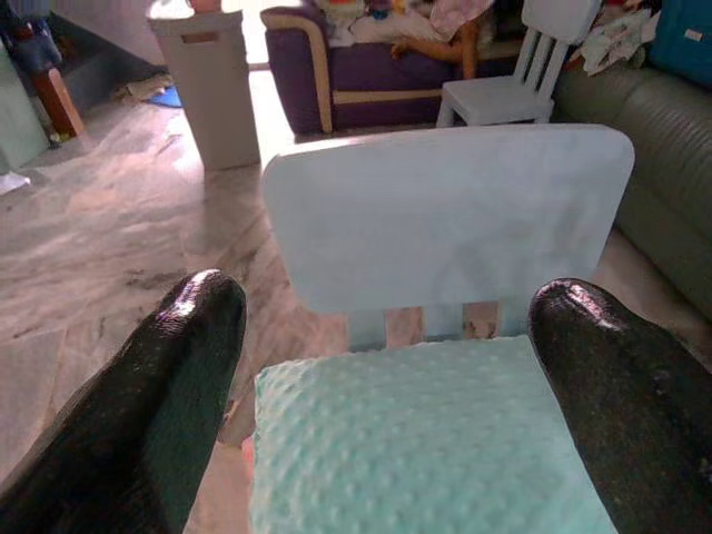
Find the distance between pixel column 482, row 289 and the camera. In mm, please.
Roughly 522 mm.
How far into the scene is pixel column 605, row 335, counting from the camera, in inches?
Its depth is about 3.0 in.
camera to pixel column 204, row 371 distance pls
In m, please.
It's about 0.078 m away.
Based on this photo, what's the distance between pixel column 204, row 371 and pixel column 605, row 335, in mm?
I get 69 mm.
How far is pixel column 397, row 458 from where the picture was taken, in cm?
Its depth is about 38.9 cm.
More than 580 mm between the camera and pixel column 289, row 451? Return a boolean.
False
